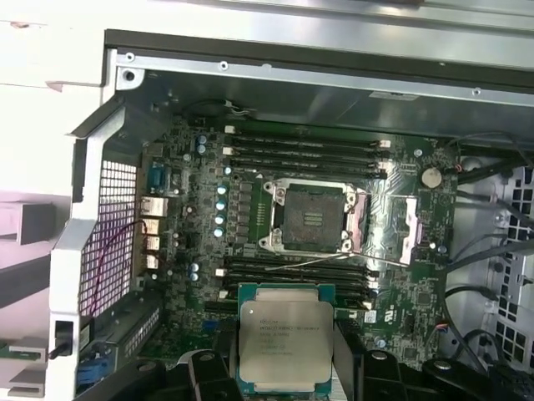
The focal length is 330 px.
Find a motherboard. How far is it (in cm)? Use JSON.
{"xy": [251, 200], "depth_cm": 33.3}
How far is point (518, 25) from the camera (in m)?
0.356
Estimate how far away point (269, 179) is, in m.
0.331
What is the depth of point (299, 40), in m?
0.353
